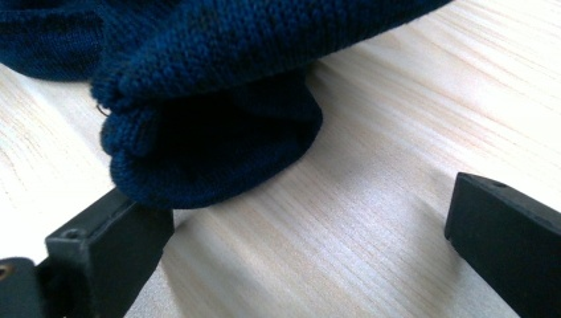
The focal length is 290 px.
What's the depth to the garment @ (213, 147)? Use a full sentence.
The distance between the camera and the garment @ (213, 147) comes out to 89 millimeters.
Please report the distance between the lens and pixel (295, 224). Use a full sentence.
The depth at pixel (295, 224) is 101 millimeters.
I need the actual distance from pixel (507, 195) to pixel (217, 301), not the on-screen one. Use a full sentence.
Pixel (507, 195) and pixel (217, 301) are 86 millimeters apart.
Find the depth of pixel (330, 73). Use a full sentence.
The camera sees pixel (330, 73) at a depth of 131 millimeters.
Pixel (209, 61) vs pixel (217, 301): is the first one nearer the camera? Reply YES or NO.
YES.
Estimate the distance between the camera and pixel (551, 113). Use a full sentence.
The camera sees pixel (551, 113) at a depth of 120 millimeters.
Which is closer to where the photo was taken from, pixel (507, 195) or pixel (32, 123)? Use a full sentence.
When pixel (507, 195) and pixel (32, 123) are compared by distance to the camera, the closer is pixel (507, 195).
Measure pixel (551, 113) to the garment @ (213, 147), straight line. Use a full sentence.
The estimated distance from the garment @ (213, 147) to pixel (551, 113) is 139 millimeters.
